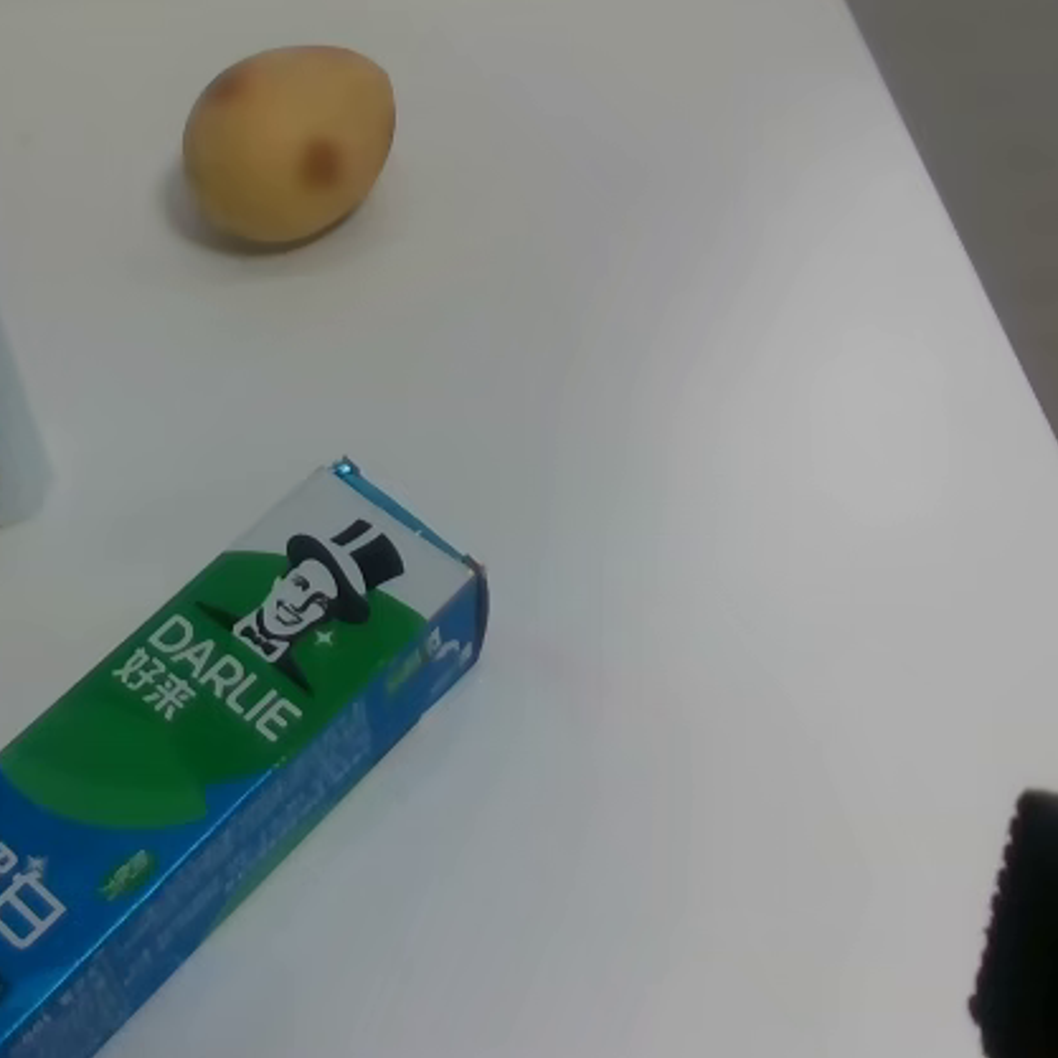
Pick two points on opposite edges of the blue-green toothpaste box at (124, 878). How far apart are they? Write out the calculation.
Real size ≈ 6.9 cm
Endpoints: (6, 747), (191, 952)
Size in pixels = √((191 - 6)² + (952 - 747)²) = 276 px
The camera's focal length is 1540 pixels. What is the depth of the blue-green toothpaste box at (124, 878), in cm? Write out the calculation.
Depth = focal length · real size / size in pixels = 1540 · 6.9 / 276 = 38.5 cm
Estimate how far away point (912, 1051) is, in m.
0.372
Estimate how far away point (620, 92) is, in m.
0.590
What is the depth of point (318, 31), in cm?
62.1
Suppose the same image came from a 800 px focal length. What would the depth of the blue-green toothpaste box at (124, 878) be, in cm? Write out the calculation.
Depth = focal length · real size / size in pixels = 800 · 6.9 / 276 = 20.0 cm
